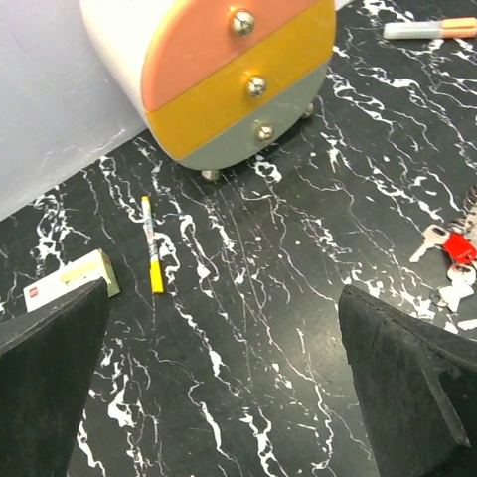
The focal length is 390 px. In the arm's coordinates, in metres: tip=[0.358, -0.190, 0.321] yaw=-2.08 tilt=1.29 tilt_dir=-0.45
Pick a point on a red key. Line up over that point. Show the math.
Red key: at (461, 250)
Spot straight below the gripper: (281, 369)
Gap right in the picture ≈ 0.200 m
Gap up in the picture ≈ 0.116 m
Picture right, in the arm's axes = (cos(yaw), sin(yaw)) = (cos(-2.08), sin(-2.08)) = (-0.487, -0.873)
Picture up, in the arm's axes = (-sin(yaw), cos(yaw)) = (0.873, -0.487)
Move = gap right * picture right + gap up * picture up = 0.200 * (-0.487, -0.873) + 0.116 * (0.873, -0.487) = (0.004, -0.231) m
New position = tip + move = (0.358, -0.190) + (0.004, -0.231) = (0.362, -0.421) m
Length of the move = sqrt(0.004^2 + (-0.231)^2) = 0.231 m
Already lined up (within 0.02 m)? 0.231 >= 0.02, so no
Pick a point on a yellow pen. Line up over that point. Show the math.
Yellow pen: at (154, 272)
Spot straight below the gripper: (281, 369)
Gap right in the picture ≈ -0.152 m
Gap up in the picture ≈ 0.119 m
Picture right, in the arm's axes = (cos(yaw), sin(yaw)) = (cos(-2.08), sin(-2.08)) = (-0.487, -0.873)
Picture up, in the arm's axes = (-sin(yaw), cos(yaw)) = (0.873, -0.487)
Move = gap right * picture right + gap up * picture up = -0.152 * (-0.487, -0.873) + 0.119 * (0.873, -0.487) = (0.178, 0.075) m
New position = tip + move = (0.358, -0.190) + (0.178, 0.075) = (0.536, -0.115) m
Length of the move = sqrt(0.178^2 + 0.075^2) = 0.193 m
Already lined up (within 0.02 m)? 0.193 >= 0.02, so no
